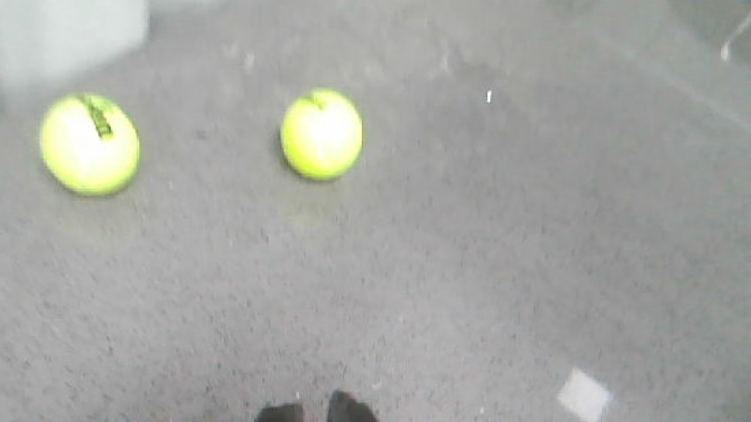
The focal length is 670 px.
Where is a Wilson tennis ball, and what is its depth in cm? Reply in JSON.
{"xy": [90, 146], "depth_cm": 46.0}
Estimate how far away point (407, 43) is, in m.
0.703
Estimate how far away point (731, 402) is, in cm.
52.9
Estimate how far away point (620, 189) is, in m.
0.643
